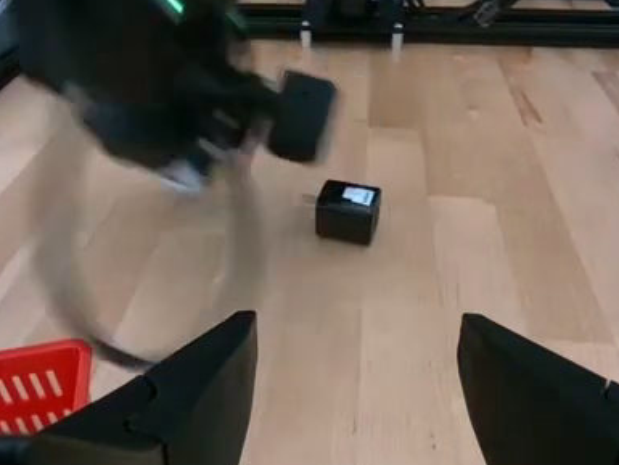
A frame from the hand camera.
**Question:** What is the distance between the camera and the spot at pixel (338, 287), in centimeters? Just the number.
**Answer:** 32.6

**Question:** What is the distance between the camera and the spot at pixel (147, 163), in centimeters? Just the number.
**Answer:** 26.6

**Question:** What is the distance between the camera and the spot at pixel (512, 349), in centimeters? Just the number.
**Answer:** 8.6

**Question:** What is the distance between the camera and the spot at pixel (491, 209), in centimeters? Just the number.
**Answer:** 38.2

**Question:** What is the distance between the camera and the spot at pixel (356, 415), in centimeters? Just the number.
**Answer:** 25.9

